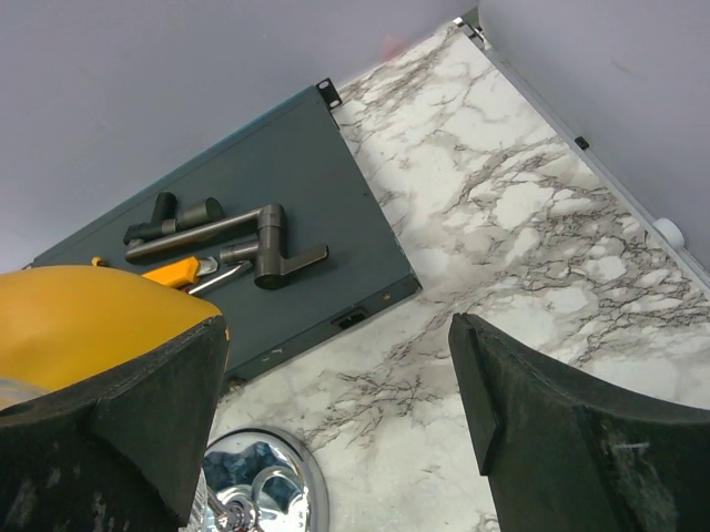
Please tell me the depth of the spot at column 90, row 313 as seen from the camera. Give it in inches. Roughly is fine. 7 in, roughly.
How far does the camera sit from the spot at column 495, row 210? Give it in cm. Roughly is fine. 42 cm.
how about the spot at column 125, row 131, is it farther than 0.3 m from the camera Yes.
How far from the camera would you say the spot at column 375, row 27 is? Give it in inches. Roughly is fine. Roughly 21 in from the viewpoint.
